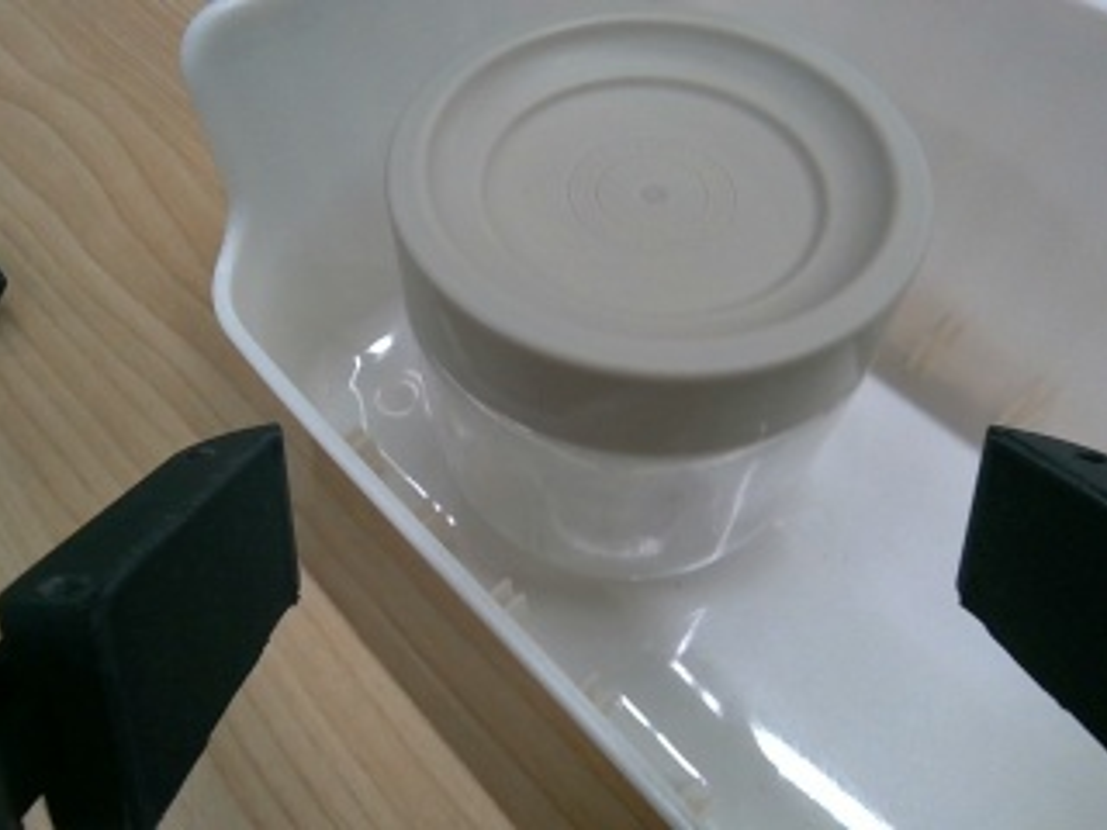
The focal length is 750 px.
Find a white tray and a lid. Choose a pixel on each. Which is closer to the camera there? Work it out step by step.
White tray: at (790, 686), depth ~ 15.5 cm
Lid: at (659, 171), depth ~ 11.6 cm
Comparison: 11.6 < 15.5
Closer to the camera: lid
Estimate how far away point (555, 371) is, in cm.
9.2
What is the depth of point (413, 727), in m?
0.153
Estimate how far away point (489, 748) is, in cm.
15.1
